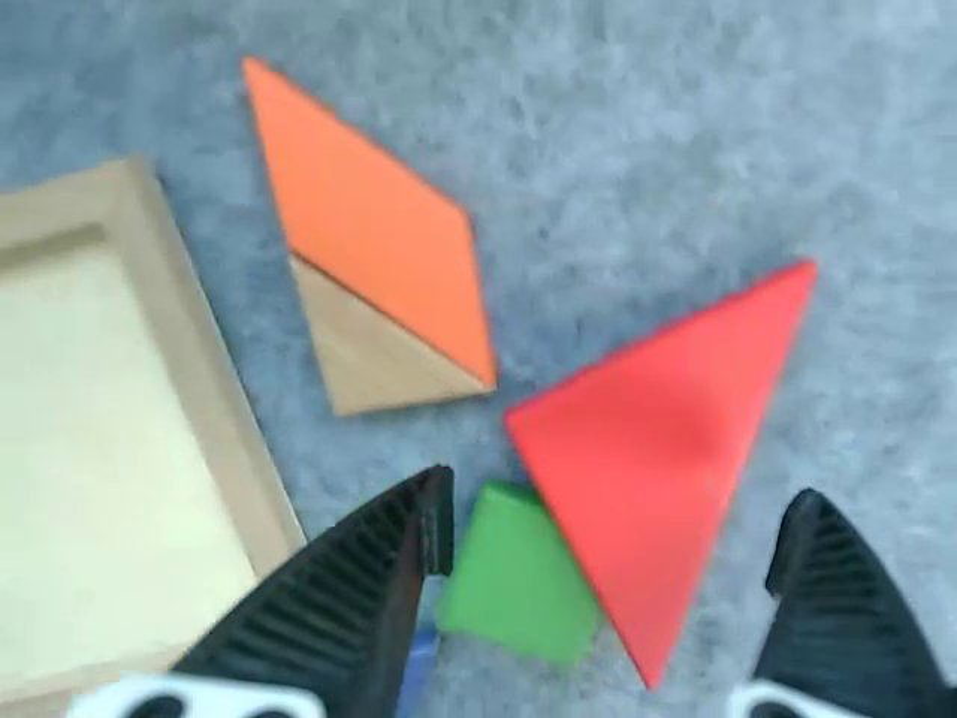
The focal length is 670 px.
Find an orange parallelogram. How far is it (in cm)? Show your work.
Location: (374, 225)
Edges: (330, 274), (407, 171)
Size in the image = sqrt((407 - 330)^2 + (274 - 171)^2) = 129 px
Real size: about 2.5 cm
Depth = focal length * real size / size in the image = 670 * 2.5 / 129 = 13.0 cm
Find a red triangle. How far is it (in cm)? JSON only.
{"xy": [673, 434], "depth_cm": 12.9}
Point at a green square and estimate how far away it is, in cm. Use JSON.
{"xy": [525, 576], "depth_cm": 14.5}
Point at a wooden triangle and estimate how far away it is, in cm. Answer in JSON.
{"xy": [368, 358], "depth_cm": 13.7}
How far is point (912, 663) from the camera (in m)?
0.078
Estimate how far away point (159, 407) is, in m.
0.152
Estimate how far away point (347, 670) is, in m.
0.080
